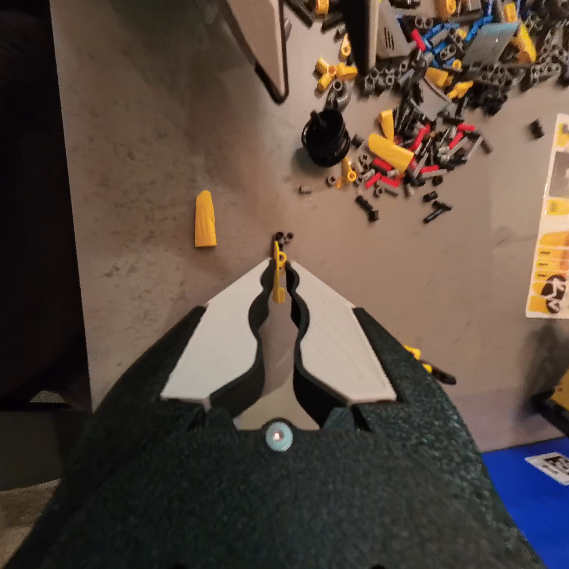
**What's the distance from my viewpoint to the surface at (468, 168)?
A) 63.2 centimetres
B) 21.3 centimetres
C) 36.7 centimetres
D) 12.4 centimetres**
B)

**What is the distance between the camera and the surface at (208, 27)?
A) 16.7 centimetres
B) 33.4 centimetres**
A)

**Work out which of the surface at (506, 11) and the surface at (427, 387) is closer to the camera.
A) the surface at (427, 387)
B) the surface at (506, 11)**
A)

